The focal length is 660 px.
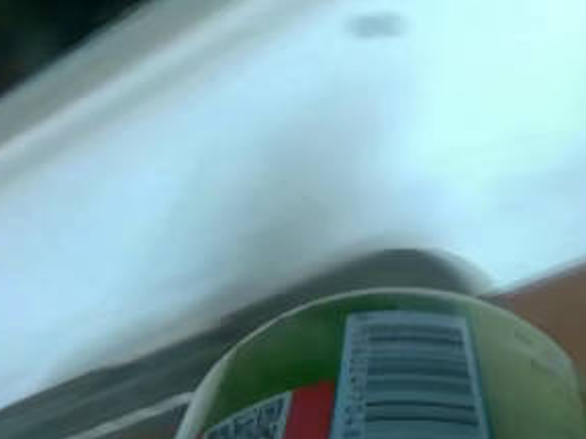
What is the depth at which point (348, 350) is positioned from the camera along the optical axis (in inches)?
3.21

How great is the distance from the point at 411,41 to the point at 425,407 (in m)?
0.379

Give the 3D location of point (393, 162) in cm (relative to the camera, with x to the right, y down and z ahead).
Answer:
(7.7, -4.3, 50.1)

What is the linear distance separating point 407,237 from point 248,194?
14.4 cm

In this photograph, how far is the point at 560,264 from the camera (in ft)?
1.989

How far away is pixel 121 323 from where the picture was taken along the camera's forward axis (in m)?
0.662

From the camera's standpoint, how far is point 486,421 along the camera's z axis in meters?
0.069

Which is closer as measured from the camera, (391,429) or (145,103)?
(391,429)

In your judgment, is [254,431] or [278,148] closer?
[254,431]

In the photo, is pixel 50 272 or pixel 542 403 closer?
pixel 542 403

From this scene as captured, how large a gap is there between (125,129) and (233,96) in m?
0.079

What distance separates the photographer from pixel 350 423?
7.0cm

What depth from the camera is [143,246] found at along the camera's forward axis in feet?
1.878

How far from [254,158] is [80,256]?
185 millimetres

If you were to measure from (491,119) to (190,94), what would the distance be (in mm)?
207

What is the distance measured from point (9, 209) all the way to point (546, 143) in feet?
1.334

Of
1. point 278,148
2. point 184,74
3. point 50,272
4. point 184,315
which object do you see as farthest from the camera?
point 184,315

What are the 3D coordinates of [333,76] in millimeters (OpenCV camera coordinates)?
(29, -93, 442)

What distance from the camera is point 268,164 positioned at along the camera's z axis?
0.502m

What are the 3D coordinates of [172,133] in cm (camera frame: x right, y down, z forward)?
(-7.9, -5.8, 48.0)

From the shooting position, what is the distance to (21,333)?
0.669 meters

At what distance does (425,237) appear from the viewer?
57.2cm

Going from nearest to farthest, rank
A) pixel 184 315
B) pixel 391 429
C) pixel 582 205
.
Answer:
pixel 391 429 < pixel 582 205 < pixel 184 315
